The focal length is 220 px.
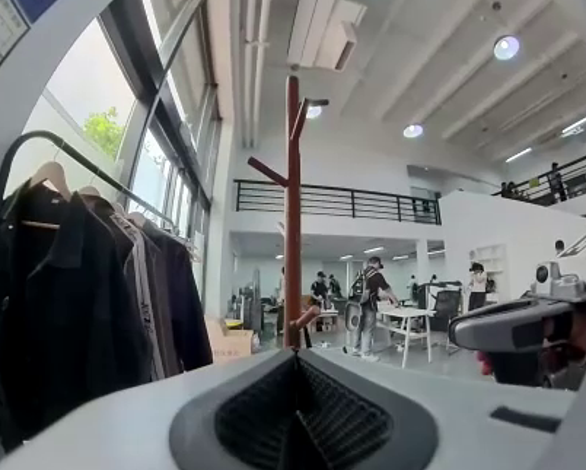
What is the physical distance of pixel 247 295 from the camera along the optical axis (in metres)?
3.606

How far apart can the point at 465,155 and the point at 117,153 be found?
352.32 inches

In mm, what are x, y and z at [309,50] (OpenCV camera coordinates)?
(305, -3290, 3284)

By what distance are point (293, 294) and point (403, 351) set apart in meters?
3.712

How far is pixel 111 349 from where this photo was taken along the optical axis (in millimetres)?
319

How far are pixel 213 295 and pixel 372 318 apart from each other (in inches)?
101.78

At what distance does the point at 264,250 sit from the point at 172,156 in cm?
385.5

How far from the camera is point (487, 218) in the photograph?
14.501 ft

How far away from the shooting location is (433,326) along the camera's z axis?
10.395 ft

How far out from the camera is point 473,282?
13.495ft

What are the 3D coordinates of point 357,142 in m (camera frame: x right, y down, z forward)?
(1.811, -2.601, 5.810)

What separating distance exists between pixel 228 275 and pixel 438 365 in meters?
3.900

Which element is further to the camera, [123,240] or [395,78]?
[395,78]

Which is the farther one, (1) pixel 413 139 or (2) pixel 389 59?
(1) pixel 413 139

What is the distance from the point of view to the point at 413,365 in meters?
2.468

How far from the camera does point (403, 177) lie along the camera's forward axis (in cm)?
591.3

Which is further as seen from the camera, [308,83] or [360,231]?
[360,231]

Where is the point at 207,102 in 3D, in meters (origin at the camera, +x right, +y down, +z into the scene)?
(-1.407, -2.212, 3.242)

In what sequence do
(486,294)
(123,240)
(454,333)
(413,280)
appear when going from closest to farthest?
(454,333), (123,240), (486,294), (413,280)

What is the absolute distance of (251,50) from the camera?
9.549 feet

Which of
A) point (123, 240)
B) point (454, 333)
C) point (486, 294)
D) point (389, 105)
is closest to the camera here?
point (454, 333)

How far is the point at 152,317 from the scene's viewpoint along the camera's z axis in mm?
465

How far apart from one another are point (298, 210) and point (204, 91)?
3.974m
